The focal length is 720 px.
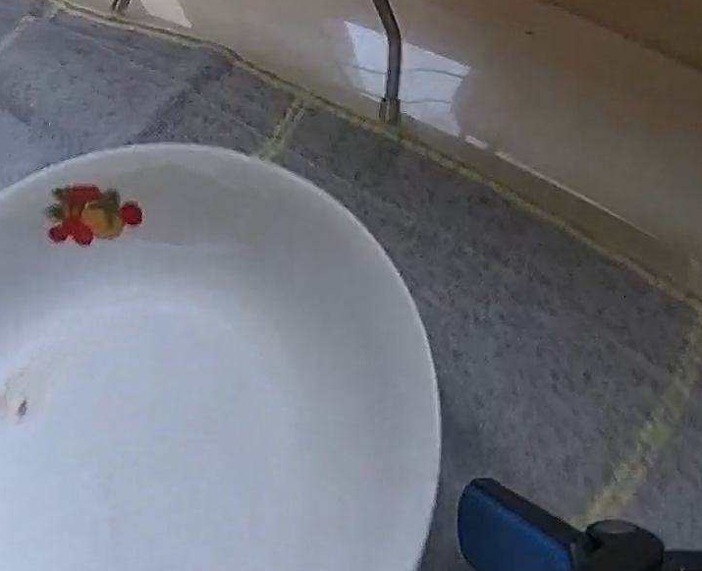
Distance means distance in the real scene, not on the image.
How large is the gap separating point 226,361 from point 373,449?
0.185 feet

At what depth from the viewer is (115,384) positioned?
0.668ft

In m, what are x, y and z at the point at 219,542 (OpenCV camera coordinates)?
(-0.032, 0.065, 0.175)

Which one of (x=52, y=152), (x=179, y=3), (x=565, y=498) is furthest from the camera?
(x=179, y=3)

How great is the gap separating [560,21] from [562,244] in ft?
0.308

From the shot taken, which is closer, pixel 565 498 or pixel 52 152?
pixel 565 498

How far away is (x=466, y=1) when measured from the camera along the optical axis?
25.6 cm

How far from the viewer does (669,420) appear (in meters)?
0.173

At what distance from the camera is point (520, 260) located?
0.203 m

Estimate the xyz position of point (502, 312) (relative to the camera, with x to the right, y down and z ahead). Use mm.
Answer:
(41, 7, 197)

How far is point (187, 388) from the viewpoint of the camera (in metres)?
0.198

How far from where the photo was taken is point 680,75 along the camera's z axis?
0.225 meters

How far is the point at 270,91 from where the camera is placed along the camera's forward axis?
0.829 ft

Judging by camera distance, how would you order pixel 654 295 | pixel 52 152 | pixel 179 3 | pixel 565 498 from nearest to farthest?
1. pixel 565 498
2. pixel 654 295
3. pixel 52 152
4. pixel 179 3

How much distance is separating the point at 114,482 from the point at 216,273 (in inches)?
2.60

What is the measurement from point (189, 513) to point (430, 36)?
7.02 inches

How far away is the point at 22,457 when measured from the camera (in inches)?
7.78

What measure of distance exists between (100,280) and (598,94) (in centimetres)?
17.2

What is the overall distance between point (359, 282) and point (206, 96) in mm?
119

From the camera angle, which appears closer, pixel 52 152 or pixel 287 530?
pixel 287 530

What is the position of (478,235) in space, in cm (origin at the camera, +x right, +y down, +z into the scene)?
(3.7, -1.4, 21.0)

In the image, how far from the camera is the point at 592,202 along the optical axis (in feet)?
0.680

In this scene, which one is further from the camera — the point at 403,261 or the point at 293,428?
the point at 403,261
